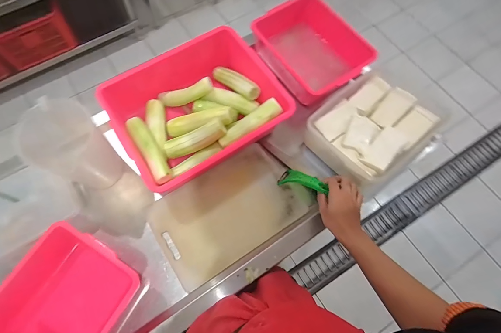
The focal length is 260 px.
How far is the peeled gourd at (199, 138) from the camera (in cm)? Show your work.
Endpoints: (165, 154), (224, 125)
Actual size ≈ 16.3 cm
Apparent size = √((224 - 165)² + (154 - 125)²) = 66 px
Distance from the camera = focal length · actual size / apparent size = 260 · 16.3 / 66 = 64.2 cm
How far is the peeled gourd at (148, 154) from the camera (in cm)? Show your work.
Endpoints: (132, 117), (167, 181)
Actual size ≈ 17.5 cm
Apparent size = √((167 - 132)² + (181 - 117)²) = 73 px
Distance from the camera = focal length · actual size / apparent size = 260 · 17.5 / 73 = 62.3 cm
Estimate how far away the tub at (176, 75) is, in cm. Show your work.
Endpoints: (122, 147), (264, 63)
Actual size ≈ 43.0 cm
Apparent size = √((264 - 122)² + (147 - 63)²) = 165 px
Distance from the camera = focal length · actual size / apparent size = 260 · 43.0 / 165 = 67.8 cm
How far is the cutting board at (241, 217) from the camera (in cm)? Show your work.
Endpoints: (162, 251), (284, 169)
Actual size ≈ 36.8 cm
Apparent size = √((284 - 162)² + (251 - 169)²) = 147 px
Distance from the camera = focal length · actual size / apparent size = 260 · 36.8 / 147 = 65.1 cm
